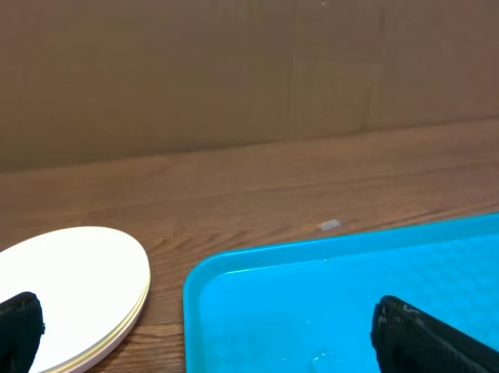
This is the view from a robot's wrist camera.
Which is nearer to the fingers' tips: the tray located at [343, 305] or the plates located at [47, 294]? Reply in plain English.
That's the tray.

